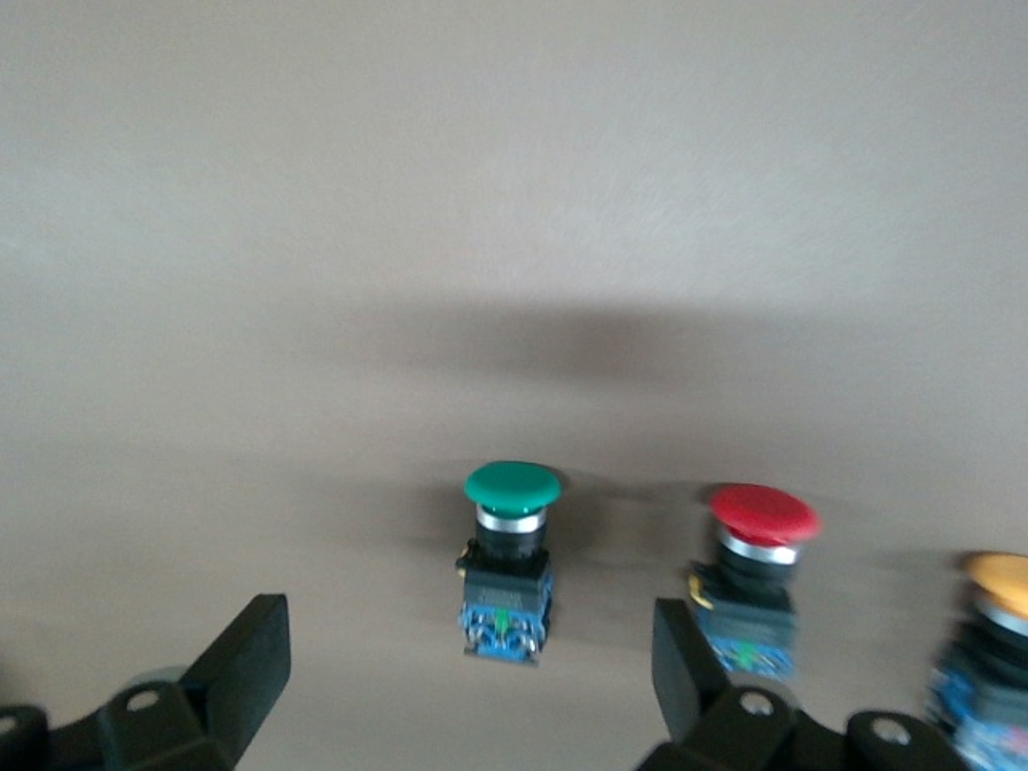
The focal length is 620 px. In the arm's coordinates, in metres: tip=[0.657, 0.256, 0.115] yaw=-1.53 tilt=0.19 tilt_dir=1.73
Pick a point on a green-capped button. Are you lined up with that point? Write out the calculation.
Green-capped button: at (511, 553)
Spot straight below the gripper: (527, 513)
Error right in the picture ≈ -0.008 m
Error up in the picture ≈ -0.020 m
Picture right, in the arm's axes = (cos(yaw), sin(yaw)) = (cos(-1.53), sin(-1.53)) = (0.041, -0.999)
Picture up, in the arm's axes = (-sin(yaw), cos(yaw)) = (0.999, 0.041)
Move = error right * picture right + error up * picture up = -0.008 * (0.041, -0.999) + (-0.020) * (0.999, 0.041) = (-0.020, 0.007) m
New position = tip + move = (0.657, 0.256) + (-0.020, 0.007) = (0.637, 0.263) m
Length of the move = sqrt((-0.020)^2 + 0.007^2) = 0.021 m
Lined up (within 0.02 m)? 0.021 >= 0.02, so no
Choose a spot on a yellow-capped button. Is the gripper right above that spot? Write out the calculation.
Yellow-capped button: at (988, 641)
Spot straight below the gripper: (527, 513)
Error right in the picture ≈ 0.175 m
Error up in the picture ≈ -0.049 m
Picture right, in the arm's axes = (cos(yaw), sin(yaw)) = (cos(-1.53), sin(-1.53)) = (0.041, -0.999)
Picture up, in the arm's axes = (-sin(yaw), cos(yaw)) = (0.999, 0.041)
Move = error right * picture right + error up * picture up = 0.175 * (0.041, -0.999) + (-0.049) * (0.999, 0.041) = (-0.042, -0.177) m
New position = tip + move = (0.657, 0.256) + (-0.042, -0.177) = (0.615, 0.079) m
Length of the move = sqrt((-0.042)^2 + (-0.177)^2) = 0.182 m
Lined up (within 0.02 m)? 0.182 >= 0.02, so no
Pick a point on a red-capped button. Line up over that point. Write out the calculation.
Red-capped button: at (755, 571)
Spot straight below the gripper: (527, 513)
Error right in the picture ≈ 0.086 m
Error up in the picture ≈ -0.021 m
Picture right, in the arm's axes = (cos(yaw), sin(yaw)) = (cos(-1.53), sin(-1.53)) = (0.041, -0.999)
Picture up, in the arm's axes = (-sin(yaw), cos(yaw)) = (0.999, 0.041)
Move = error right * picture right + error up * picture up = 0.086 * (0.041, -0.999) + (-0.021) * (0.999, 0.041) = (-0.017, -0.087) m
New position = tip + move = (0.657, 0.256) + (-0.017, -0.087) = (0.640, 0.169) m
Length of the move = sqrt((-0.017)^2 + (-0.087)^2) = 0.089 m
Lined up before moving (within 0.02 m)? 0.089 >= 0.02, so no
